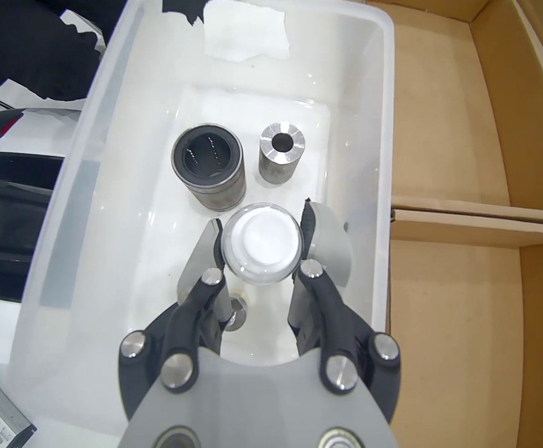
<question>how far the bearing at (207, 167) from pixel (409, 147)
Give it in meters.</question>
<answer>~0.220 meters</answer>
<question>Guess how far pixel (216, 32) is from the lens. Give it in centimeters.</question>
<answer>~17.8 centimeters</answer>
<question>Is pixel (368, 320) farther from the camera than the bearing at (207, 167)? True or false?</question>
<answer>False</answer>
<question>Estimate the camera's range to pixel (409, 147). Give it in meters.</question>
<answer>~0.239 meters</answer>
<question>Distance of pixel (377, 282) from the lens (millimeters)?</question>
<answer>~121 millimeters</answer>
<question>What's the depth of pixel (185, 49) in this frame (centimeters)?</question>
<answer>~19.6 centimeters</answer>
